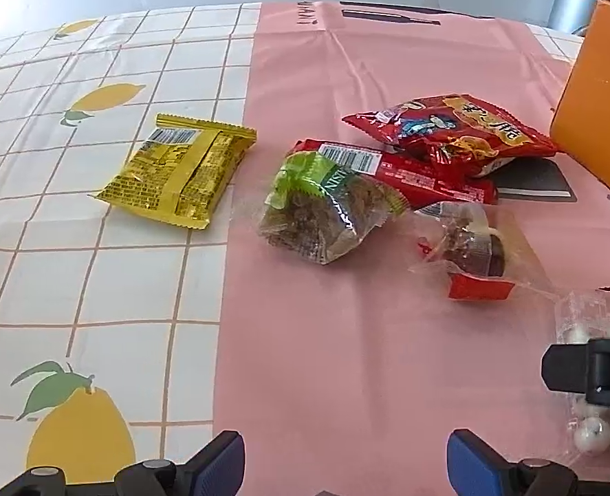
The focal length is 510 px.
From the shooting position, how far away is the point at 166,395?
19.7 centimetres

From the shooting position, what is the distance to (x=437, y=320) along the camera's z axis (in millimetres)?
226

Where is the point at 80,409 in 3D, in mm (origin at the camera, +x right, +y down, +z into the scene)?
(-95, 64, 191)

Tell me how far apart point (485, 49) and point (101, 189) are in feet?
1.191

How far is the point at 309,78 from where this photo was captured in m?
0.377

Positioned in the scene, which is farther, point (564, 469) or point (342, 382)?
point (342, 382)

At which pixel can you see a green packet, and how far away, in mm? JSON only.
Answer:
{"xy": [329, 202], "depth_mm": 223}

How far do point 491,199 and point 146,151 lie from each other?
198mm

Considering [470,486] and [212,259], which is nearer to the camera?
[470,486]

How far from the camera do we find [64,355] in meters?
0.208

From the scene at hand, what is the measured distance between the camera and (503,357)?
0.213 meters

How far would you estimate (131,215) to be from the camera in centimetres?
27.0

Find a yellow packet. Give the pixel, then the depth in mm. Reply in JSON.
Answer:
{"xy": [178, 176], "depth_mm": 270}

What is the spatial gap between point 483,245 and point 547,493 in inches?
5.63

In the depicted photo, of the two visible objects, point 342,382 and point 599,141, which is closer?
point 342,382

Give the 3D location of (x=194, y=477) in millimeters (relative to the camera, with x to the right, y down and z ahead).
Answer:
(-24, 47, 99)

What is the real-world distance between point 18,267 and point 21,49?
1.087ft

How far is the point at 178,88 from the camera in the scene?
0.367m

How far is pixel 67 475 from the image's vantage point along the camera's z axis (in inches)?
6.69
